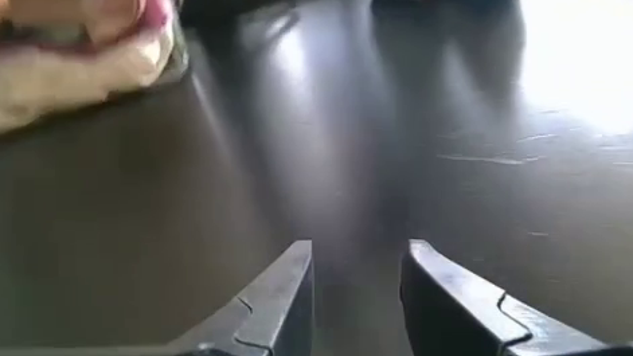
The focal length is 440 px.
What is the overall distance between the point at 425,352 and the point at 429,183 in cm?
15.4

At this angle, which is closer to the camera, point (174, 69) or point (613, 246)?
point (613, 246)

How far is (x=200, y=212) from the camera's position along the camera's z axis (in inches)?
9.63

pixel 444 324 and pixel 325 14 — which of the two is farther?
pixel 325 14

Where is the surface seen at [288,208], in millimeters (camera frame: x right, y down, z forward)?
(-15, 17, 236)

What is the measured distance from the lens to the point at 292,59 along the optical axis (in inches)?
15.08

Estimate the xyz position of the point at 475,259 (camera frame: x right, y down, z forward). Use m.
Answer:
(0.069, 0.036, 0.190)

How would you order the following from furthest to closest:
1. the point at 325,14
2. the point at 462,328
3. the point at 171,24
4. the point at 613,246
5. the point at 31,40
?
the point at 325,14
the point at 171,24
the point at 31,40
the point at 613,246
the point at 462,328

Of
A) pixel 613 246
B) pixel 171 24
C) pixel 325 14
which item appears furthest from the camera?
pixel 325 14

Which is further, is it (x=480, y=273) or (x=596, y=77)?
(x=596, y=77)

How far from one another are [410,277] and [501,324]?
0.031m

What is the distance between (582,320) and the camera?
161 millimetres

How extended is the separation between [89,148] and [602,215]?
32.7 centimetres

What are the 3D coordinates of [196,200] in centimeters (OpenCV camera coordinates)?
(-6.9, 1.3, 25.4)

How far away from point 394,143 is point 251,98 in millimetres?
128

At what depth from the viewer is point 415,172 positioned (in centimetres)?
24.1

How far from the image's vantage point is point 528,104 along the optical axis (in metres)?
0.274

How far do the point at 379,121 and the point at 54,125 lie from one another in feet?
0.884

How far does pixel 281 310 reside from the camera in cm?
6.8

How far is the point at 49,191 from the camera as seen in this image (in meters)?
0.288

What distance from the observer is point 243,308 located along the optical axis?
0.070 meters

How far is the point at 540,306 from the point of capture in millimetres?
168

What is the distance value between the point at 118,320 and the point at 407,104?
215 millimetres
